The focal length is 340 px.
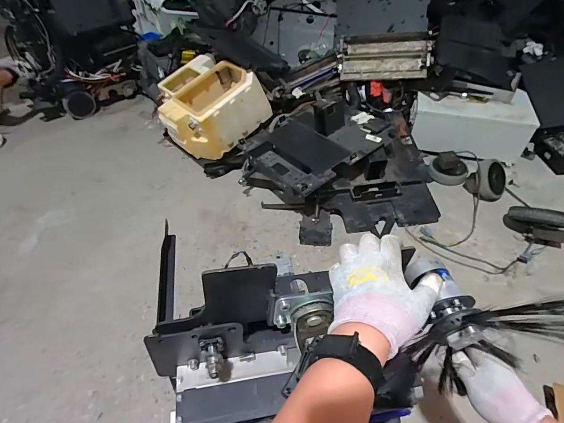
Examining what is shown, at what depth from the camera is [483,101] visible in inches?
52.88

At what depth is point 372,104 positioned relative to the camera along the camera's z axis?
1.527 m

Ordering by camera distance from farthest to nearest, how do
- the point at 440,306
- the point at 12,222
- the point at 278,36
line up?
the point at 278,36, the point at 12,222, the point at 440,306

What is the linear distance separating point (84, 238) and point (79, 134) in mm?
903

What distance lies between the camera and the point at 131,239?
1.198 metres

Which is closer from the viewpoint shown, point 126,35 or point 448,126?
point 448,126

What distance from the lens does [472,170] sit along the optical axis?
4.338 feet

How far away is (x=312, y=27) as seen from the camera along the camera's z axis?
163.9 centimetres

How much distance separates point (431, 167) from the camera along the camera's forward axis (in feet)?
4.371

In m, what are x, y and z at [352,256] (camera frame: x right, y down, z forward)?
(0.084, 0.054, 0.399)

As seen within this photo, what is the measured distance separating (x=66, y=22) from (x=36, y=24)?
0.122 meters

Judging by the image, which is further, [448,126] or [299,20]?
[299,20]

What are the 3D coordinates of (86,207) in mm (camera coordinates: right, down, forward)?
(-835, -17, 1446)

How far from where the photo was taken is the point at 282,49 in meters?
1.660

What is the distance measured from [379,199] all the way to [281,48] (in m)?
0.962

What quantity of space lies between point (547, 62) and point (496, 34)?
30.9 centimetres

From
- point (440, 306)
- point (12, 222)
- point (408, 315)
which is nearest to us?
point (408, 315)

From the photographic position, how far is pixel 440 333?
1.266ft

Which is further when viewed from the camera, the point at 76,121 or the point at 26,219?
the point at 76,121

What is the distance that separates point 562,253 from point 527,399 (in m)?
0.891

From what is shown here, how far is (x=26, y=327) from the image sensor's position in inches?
41.46

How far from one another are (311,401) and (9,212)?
5.431 ft

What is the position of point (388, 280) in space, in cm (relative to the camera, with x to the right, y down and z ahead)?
(11.3, 7.3, 35.7)
